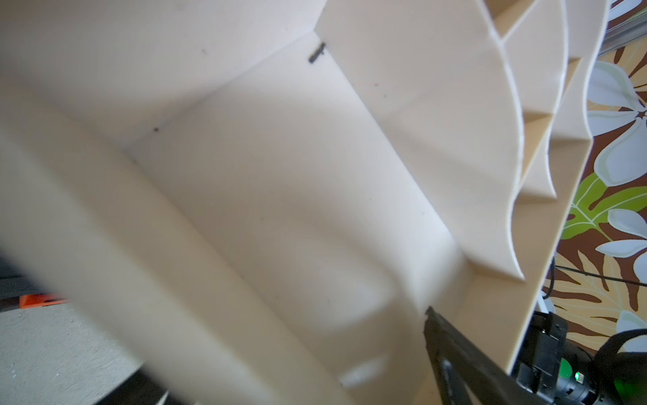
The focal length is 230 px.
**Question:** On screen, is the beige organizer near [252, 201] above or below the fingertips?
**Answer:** Above

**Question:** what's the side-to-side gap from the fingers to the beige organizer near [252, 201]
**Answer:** Left 0.9 in

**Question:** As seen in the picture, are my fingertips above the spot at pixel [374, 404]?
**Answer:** Yes

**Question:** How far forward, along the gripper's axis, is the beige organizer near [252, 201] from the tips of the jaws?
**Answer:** Around 0.3 in

